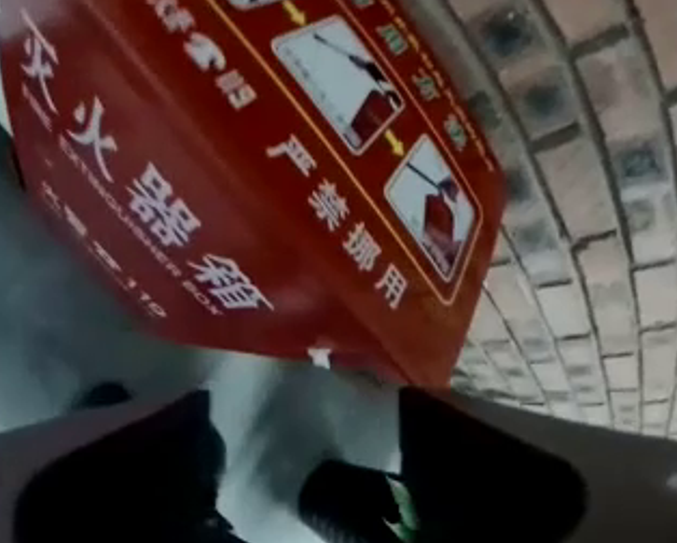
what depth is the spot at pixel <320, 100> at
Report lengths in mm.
Maybe 127 mm.

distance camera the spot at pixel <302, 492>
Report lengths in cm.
Roughly 76.1 cm.

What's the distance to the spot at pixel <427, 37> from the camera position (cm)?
22.7 cm.

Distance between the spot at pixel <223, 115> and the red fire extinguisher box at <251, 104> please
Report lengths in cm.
They're about 1.3 cm apart.

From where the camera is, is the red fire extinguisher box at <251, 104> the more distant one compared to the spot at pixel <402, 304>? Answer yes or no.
No

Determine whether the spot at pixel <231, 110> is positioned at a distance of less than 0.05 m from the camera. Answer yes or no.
No

